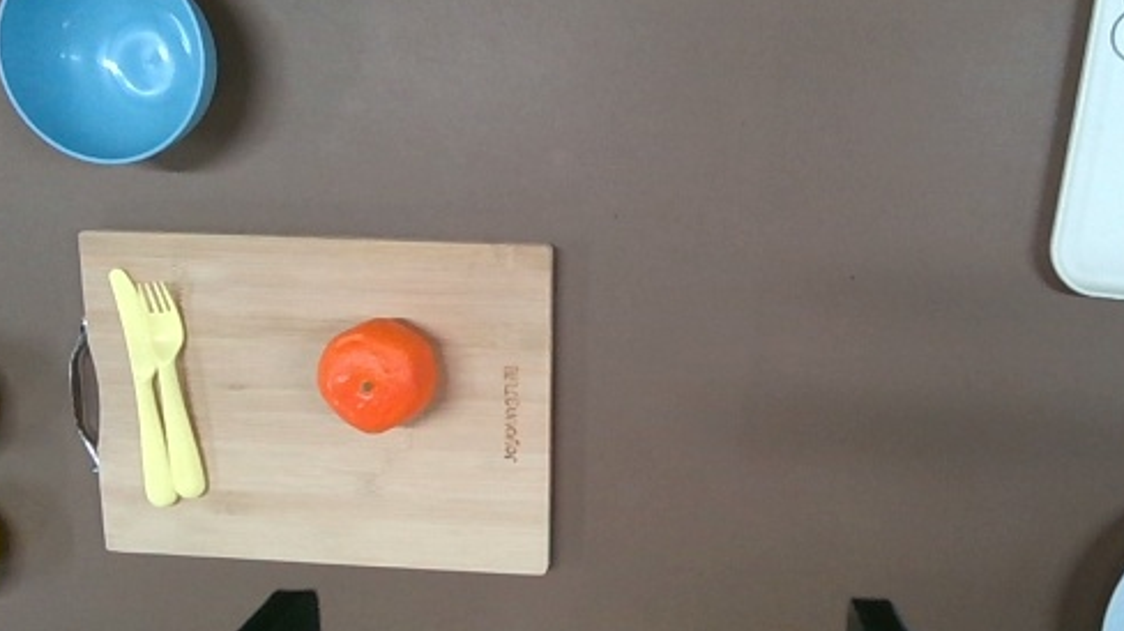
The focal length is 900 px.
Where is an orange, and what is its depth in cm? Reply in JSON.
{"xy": [381, 367], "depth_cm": 56.5}
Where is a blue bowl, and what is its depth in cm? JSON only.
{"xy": [104, 44], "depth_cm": 58.2}
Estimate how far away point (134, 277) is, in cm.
61.7
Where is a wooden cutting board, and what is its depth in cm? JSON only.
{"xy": [445, 489], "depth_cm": 63.7}
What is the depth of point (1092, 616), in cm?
64.8
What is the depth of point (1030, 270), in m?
0.60
